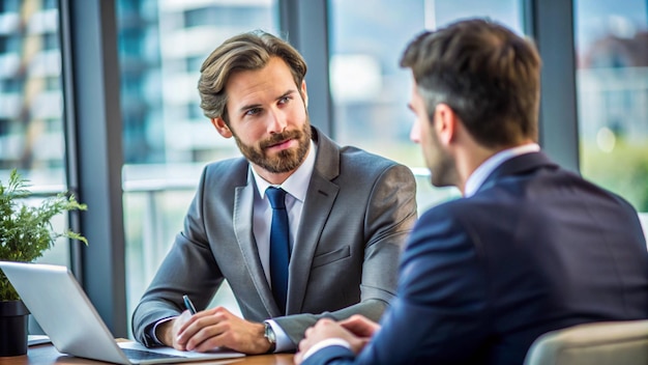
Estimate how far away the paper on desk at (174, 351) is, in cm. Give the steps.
Opposite edges: (117, 343), (245, 356)
Actual size ≈ 30.3 cm
Size in pixels = √((245 - 117)² + (356 - 343)²) = 129 px
Focal length ≈ 940 px
Distance = focal length · actual size / size in pixels = 940 · 30.3 / 129 = 220.8 cm
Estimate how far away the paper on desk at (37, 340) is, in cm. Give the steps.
Opposite edges: (27, 341), (51, 341)
Actual size ≈ 6.4 cm
Size in pixels = 51 - 27 = 24 px
Distance = focal length · actual size / size in pixels = 940 · 6.4 / 24 = 250.7 cm
